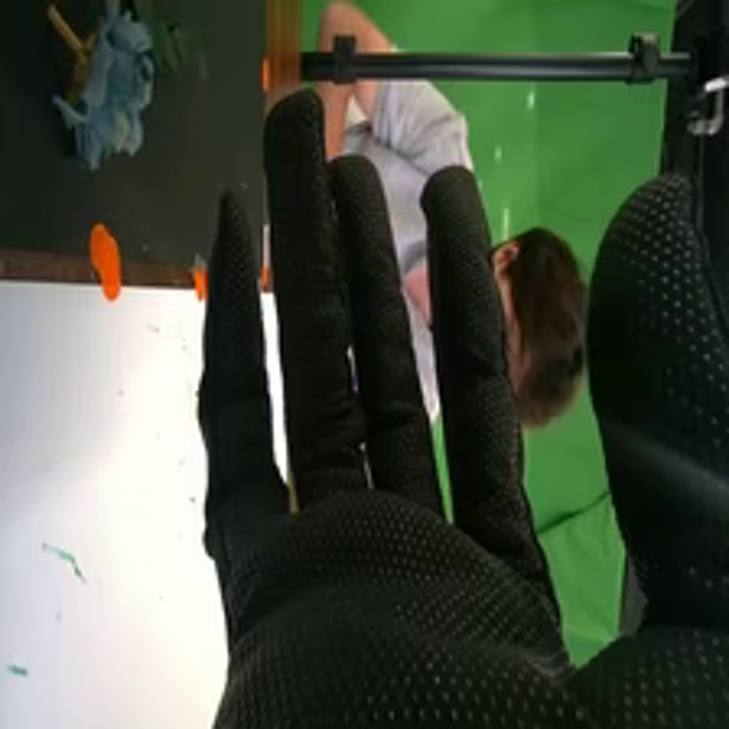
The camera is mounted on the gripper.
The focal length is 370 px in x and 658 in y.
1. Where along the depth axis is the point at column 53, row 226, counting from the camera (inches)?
5.7 in
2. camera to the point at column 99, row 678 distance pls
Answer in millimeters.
171 mm
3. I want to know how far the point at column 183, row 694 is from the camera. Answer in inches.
9.5 in
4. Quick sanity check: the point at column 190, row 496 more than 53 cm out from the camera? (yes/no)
No
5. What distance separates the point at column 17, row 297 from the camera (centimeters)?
13.2 cm
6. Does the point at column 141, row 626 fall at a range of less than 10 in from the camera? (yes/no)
Yes
